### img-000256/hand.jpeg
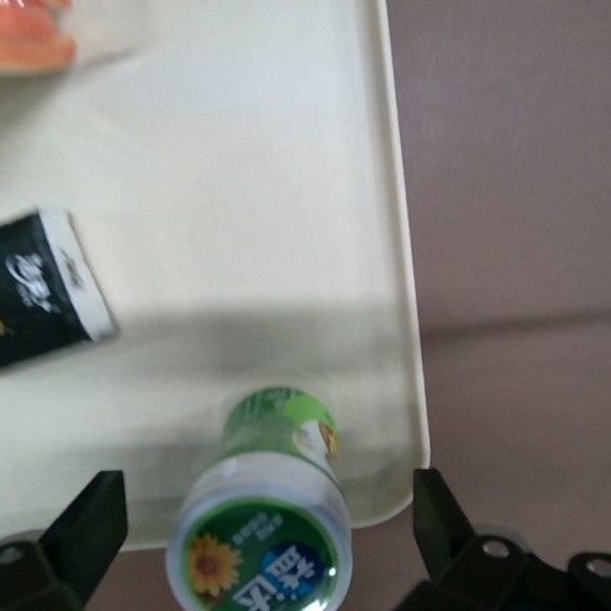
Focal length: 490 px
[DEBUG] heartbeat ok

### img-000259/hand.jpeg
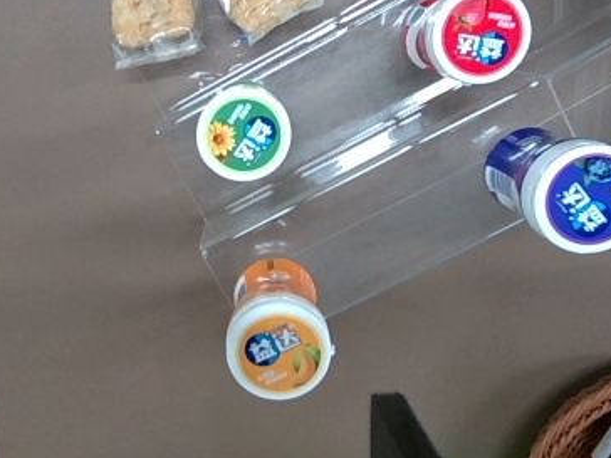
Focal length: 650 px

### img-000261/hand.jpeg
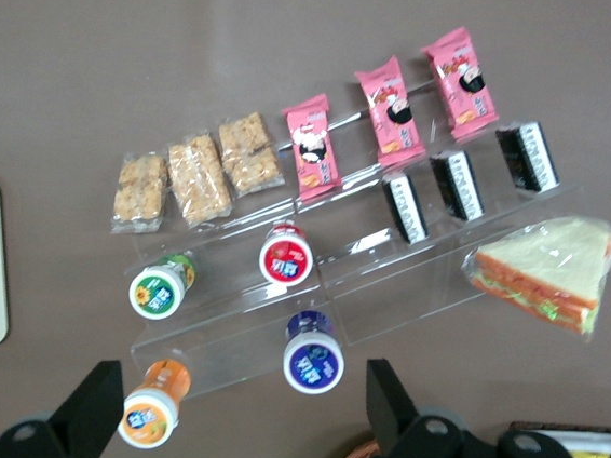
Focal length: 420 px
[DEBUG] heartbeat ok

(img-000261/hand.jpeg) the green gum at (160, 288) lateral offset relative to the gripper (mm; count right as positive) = -113
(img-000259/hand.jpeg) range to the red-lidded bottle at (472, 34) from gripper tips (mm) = 285
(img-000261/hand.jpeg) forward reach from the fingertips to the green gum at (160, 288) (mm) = 281
